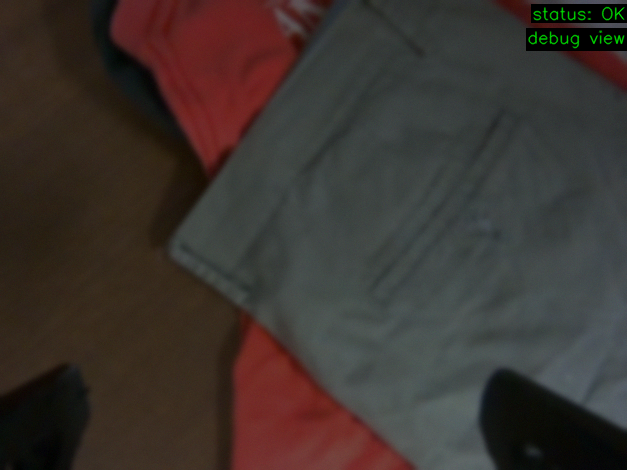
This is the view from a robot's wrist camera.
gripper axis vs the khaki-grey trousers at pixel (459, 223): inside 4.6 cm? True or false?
false
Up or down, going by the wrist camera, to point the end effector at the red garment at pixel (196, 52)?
up
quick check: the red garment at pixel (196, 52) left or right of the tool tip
left
